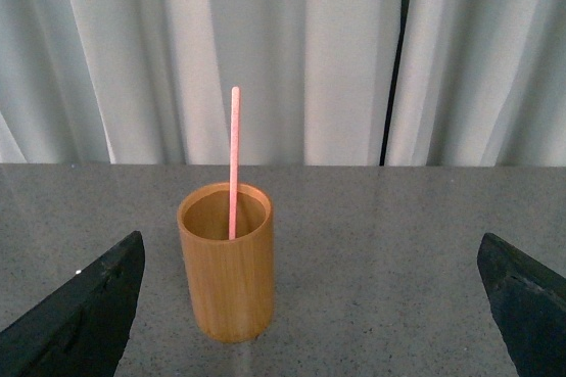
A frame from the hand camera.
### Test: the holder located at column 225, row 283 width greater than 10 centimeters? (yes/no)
No

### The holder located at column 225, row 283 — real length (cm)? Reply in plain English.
The maximum extent of the holder located at column 225, row 283 is roughly 14.6 centimeters.

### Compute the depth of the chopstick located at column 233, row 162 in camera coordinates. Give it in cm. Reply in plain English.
As far as I can tell, the chopstick located at column 233, row 162 is 37.0 centimeters from the camera.

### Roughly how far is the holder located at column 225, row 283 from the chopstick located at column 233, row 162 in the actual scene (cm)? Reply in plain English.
The direct distance between the holder located at column 225, row 283 and the chopstick located at column 233, row 162 works out to 10.5 centimeters.

